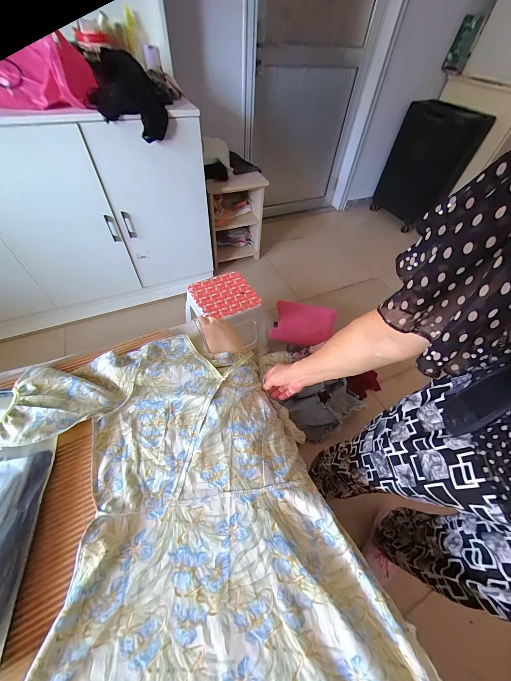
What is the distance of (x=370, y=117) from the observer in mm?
1664

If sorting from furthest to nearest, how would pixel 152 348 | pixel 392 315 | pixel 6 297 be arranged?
1. pixel 6 297
2. pixel 152 348
3. pixel 392 315

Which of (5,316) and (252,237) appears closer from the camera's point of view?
(5,316)

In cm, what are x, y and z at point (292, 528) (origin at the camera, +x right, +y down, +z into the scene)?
(6.0, 30.5, 40.6)

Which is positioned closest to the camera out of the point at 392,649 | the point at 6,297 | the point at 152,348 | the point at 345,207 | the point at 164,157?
the point at 392,649

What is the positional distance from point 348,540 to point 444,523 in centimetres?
21.9

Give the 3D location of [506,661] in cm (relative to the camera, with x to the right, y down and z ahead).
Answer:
(71.2, 91.2, 71.1)

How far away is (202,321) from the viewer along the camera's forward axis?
0.673m

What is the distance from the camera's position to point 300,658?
12.46 inches

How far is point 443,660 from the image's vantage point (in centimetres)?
72.9

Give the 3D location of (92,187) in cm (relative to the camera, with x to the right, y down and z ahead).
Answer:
(-61.7, -57.8, 94.6)

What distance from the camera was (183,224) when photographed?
125.7 centimetres

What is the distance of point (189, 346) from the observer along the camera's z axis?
59.7 cm

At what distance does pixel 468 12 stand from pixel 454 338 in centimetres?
254.1

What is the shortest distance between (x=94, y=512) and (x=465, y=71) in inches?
108.37

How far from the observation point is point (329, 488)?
72.1 centimetres

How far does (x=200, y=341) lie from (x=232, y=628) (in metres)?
0.489

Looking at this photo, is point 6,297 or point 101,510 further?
point 6,297

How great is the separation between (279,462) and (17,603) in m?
0.410

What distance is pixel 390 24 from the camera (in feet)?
4.358

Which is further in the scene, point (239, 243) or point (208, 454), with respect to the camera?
point (239, 243)

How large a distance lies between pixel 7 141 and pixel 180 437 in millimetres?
1087

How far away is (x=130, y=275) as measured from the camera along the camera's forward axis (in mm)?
1286
